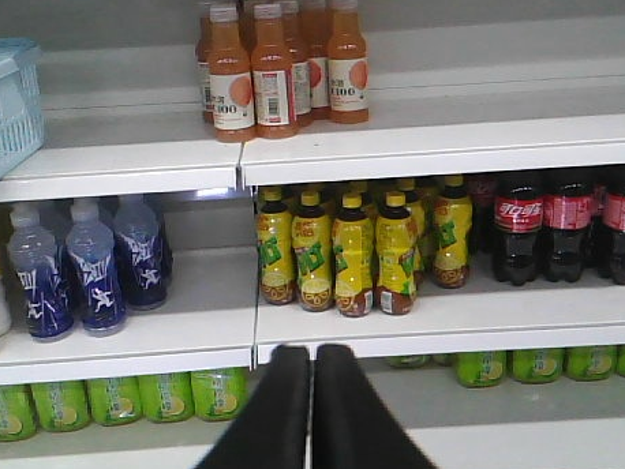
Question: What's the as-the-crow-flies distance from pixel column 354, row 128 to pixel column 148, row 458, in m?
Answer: 0.681 m

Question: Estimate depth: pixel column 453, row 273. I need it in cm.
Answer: 116.9 cm

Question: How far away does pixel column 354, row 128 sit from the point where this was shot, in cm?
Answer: 107.0 cm

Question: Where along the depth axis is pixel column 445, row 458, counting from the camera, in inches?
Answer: 45.8 in

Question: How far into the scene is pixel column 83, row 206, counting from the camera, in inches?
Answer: 41.1 in

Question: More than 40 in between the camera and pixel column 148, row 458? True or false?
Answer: true

